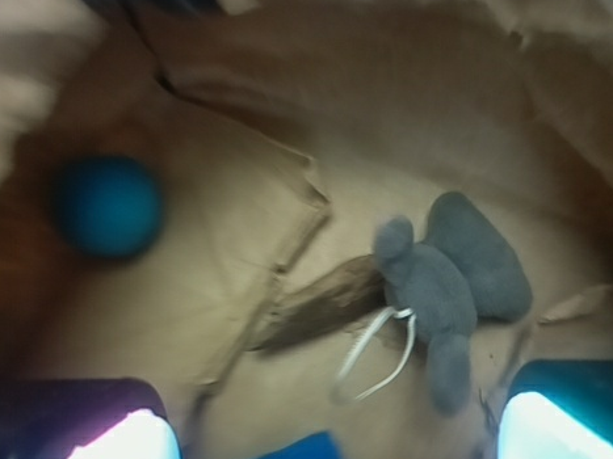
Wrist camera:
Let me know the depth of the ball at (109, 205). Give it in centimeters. The ball at (109, 205) sits about 17.7 cm away.
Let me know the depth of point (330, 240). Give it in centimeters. Point (330, 240) sits about 17.9 cm away.
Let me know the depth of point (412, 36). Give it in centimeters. Point (412, 36) sits about 15.0 cm away.
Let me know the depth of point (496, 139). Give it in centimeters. Point (496, 139) sits about 16.5 cm away.
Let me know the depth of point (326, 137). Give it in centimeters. Point (326, 137) sits about 18.9 cm away.
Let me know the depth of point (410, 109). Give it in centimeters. Point (410, 109) sits about 17.0 cm away.
